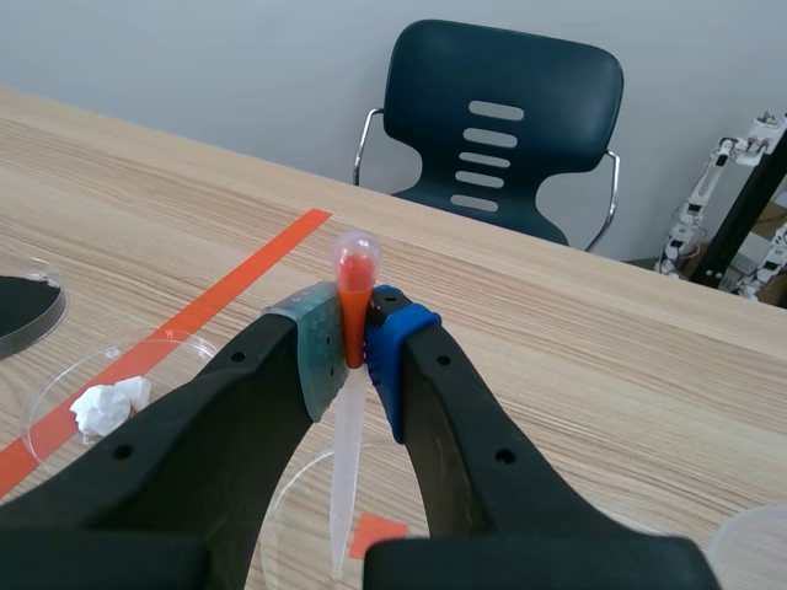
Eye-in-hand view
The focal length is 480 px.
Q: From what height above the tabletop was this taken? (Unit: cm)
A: The camera is at 20.9 cm.
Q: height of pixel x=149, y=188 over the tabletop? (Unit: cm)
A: Its height is 0.0 cm.
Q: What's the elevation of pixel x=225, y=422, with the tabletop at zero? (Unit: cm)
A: Its height is 14.4 cm.
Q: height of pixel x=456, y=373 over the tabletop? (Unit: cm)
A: Its height is 14.9 cm.
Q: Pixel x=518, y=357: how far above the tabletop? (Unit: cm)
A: It's 0.0 cm up.
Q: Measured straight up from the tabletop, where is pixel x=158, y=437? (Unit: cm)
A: It's 15.0 cm up.
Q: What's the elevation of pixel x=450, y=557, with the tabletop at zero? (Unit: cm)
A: It's 16.3 cm up.
